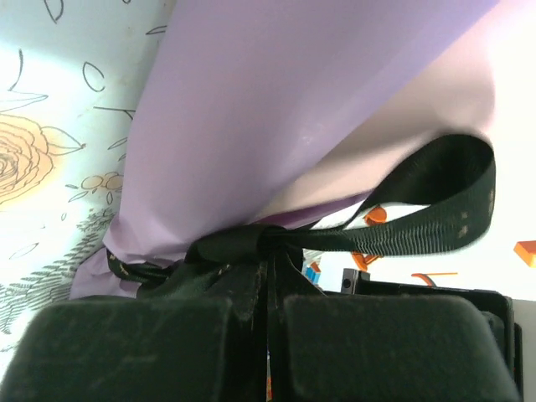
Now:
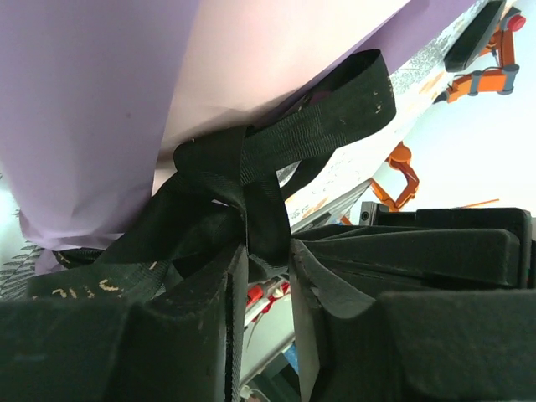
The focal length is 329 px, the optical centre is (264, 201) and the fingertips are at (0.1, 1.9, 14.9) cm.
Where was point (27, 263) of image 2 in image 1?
[61, 268]
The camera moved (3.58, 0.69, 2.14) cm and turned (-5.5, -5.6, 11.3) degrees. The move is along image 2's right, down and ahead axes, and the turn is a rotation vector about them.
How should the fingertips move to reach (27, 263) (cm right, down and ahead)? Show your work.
In image 1: (61, 268)
Lens distortion: small
Without the rotation = (61, 268) rotated by (5.5, 5.6, -11.3) degrees = (119, 266)
Shift in x = 119 - 27 = 92 px
Pixels from centre = 119 - 264 = -145 px
Depth = (focal length * move right - pixels from centre * move ahead) / shift = (329 * 3.58 - (-145) * 2.14) / 92 = (1177.82 - (-310.3)) / 92 = 1488.12 / 92 = 16.2 cm
Right of the camera ~ -11.9 cm
Down from the camera ~ 3.1 cm
From the fingertips = (right, down, depth) - fingertips = (-11.9, 3.1, 16.2) - (0.1, 1.9, 14.9) = (-12.0, 1.2, 1.3) cm
Between the fingers? no
